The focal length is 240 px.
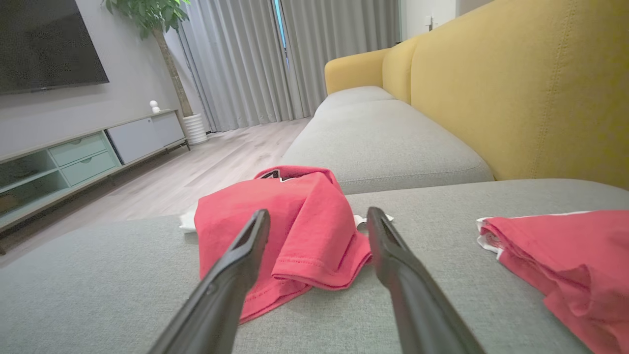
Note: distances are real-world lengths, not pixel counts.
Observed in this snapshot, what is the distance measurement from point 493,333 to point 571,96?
45.9 cm

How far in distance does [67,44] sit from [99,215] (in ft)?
5.119

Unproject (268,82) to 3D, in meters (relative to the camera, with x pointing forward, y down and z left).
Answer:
(3.433, -1.625, 0.661)

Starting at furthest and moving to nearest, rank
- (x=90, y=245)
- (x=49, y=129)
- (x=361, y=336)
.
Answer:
(x=49, y=129) > (x=90, y=245) > (x=361, y=336)

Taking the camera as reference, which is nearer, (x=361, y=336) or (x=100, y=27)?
(x=361, y=336)

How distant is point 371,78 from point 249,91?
74.54 inches

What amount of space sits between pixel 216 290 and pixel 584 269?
0.210 metres

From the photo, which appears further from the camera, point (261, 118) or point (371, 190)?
point (261, 118)

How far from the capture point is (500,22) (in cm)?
50.6

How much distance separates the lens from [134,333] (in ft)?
0.717

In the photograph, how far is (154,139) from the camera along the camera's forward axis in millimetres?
2369

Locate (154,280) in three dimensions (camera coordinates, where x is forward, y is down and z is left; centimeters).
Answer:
(28.2, 9.8, 18.9)

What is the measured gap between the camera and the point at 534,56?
0.410 m

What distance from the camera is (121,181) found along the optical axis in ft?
7.316

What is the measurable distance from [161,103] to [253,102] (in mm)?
1198

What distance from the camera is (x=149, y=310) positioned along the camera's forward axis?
0.240 metres

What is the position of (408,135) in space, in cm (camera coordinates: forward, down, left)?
(69.2, -17.5, -26.7)

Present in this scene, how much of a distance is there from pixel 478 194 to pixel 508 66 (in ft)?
1.097

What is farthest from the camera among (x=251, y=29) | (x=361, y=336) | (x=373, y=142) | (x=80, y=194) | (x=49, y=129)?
(x=251, y=29)

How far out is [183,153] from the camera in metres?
2.849

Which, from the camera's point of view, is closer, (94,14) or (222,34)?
(94,14)

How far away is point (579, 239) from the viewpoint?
0.181 meters

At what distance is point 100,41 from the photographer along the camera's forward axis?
2233 millimetres
